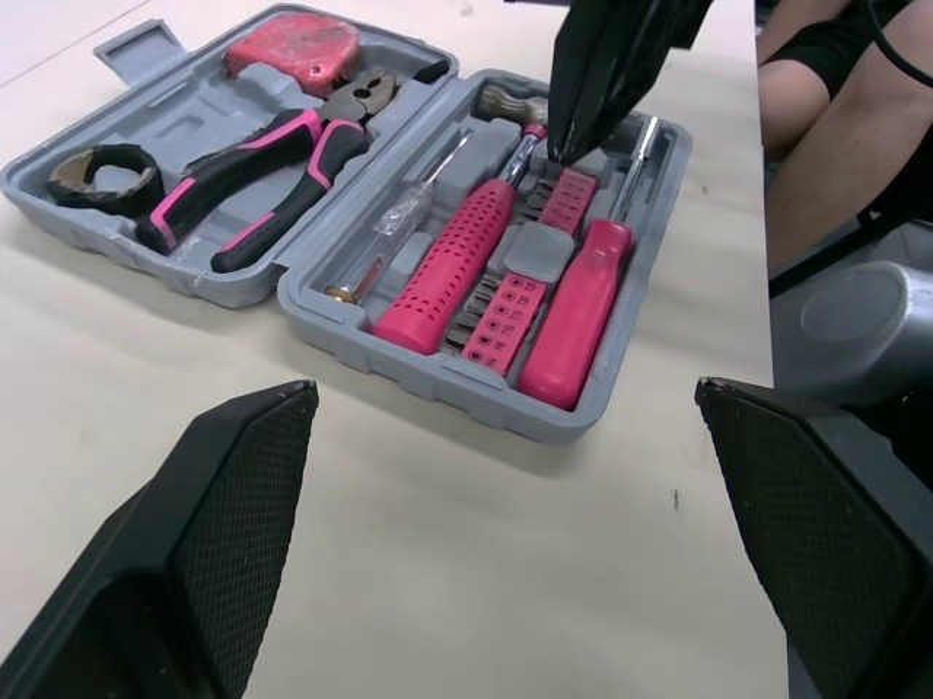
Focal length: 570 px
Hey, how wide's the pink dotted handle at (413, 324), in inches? 0.8
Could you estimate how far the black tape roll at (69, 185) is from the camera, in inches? 8.6
